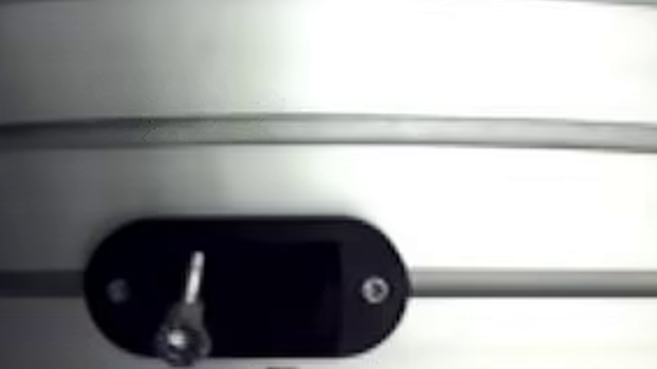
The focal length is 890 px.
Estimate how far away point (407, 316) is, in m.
0.292
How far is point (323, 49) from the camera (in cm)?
27.3
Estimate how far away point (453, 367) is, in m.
0.295
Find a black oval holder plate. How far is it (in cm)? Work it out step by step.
Position in the image: (293, 268)
Endpoints: (84, 288), (409, 288)
Size in pixels = 409 − 84 = 325 px
True size ≈ 10.4 cm
Depth = focal length × true size ÷ size in pixels = 890 × 10.4 ÷ 325 = 28.5 cm
